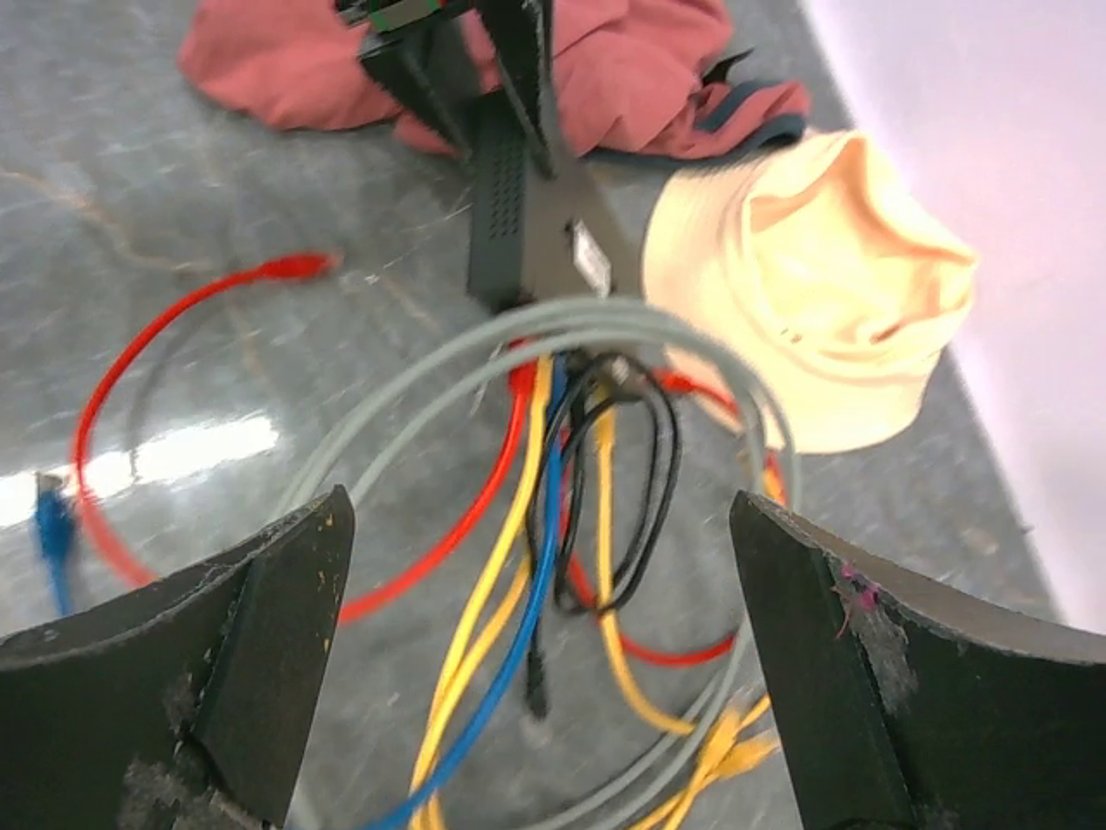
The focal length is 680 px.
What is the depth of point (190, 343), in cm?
36.5
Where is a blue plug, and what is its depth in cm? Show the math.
Position in the image: (56, 526)
Opposite edges: (55, 476), (55, 595)
Apparent span = 595 - 476 = 119 px
Physical span ~ 5.7 cm
Distance from the camera = focal length * physical span / apparent span = 680 * 5.7 / 119 = 32.6 cm
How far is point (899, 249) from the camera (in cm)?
49.8
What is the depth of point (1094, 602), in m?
0.532
